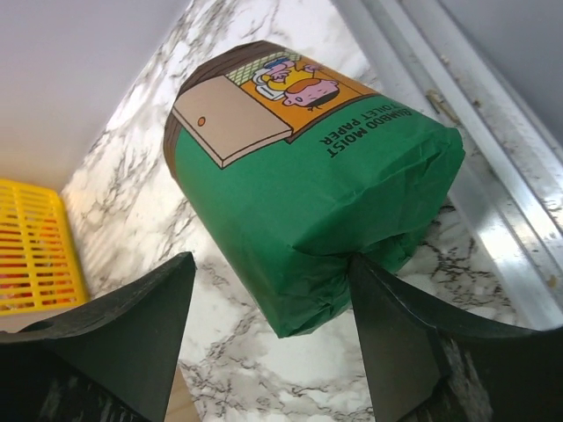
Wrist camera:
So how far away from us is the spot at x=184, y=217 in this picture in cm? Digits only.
35.4
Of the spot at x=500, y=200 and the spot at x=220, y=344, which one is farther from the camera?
spot at x=220, y=344
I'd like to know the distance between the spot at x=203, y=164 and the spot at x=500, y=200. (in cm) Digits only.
16.5
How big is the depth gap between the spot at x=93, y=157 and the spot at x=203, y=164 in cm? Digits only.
36.4
